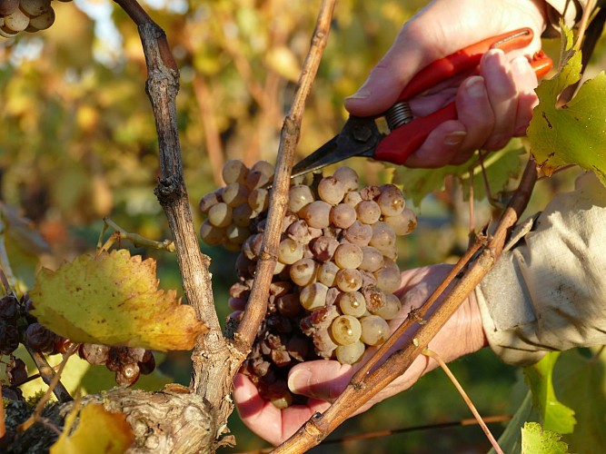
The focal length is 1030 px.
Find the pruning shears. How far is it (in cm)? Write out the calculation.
Pixel: (401, 112)
Opposite edges: (292, 175), (531, 35)
Size in the image = √((531 - 292)² + (175 - 35)²) = 277 px
Physical size ≈ 18.7 cm
Distance = focal length × physical size / size in the image = 1030 × 18.7 / 277 = 69.5 cm
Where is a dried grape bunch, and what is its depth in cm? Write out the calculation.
Pixel: (311, 266)
Opposite edges: (291, 402), (300, 179)
Size in the image = √((300 - 291)² + (402 - 179)²) = 223 px
Physical size ≈ 12.9 cm
Distance = focal length × physical size / size in the image = 1030 × 12.9 / 223 = 59.6 cm
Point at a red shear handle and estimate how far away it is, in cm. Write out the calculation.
Pixel: (429, 123)
Opposite edges: (374, 157), (549, 57)
Size in the image = √((549 - 374)² + (157 - 57)²) = 202 px
Physical size ≈ 13.3 cm
Distance = focal length × physical size / size in the image = 1030 × 13.3 / 202 = 67.8 cm
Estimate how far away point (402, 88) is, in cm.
71.2
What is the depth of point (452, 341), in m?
0.664
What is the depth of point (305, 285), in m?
0.594
